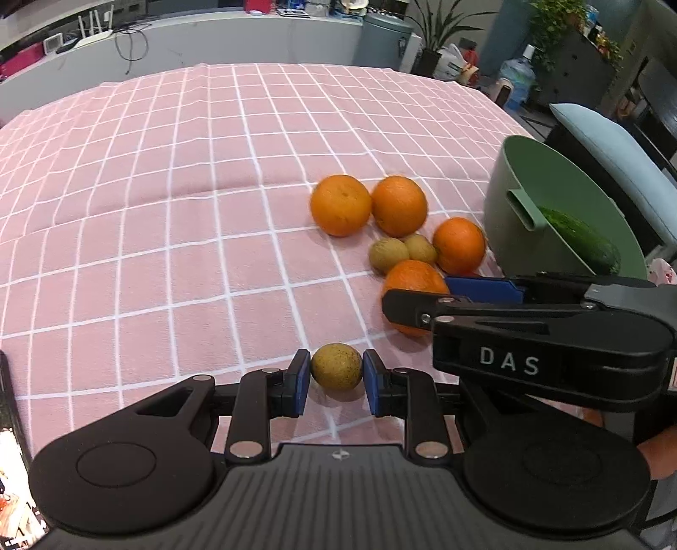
Is pixel x=286, y=85 nearer to the camera than pixel x=290, y=369, or the other way round?
A. pixel x=286, y=85 B. pixel x=290, y=369
Answer:
B
Assess if pixel x=149, y=299 is at a larger distance from the camera than pixel x=423, y=91.
A. Yes B. No
Answer:
B
Does pixel x=237, y=51 lie farther from the camera than pixel x=392, y=150?
A. No B. Yes
Answer:
B
need distance pixel x=149, y=299 to pixel x=286, y=85
A. 7.6in B. 13.8in
Answer:
B
Say the depth of pixel x=145, y=226.
A. 14.2in B. 8.0in
Answer:
B
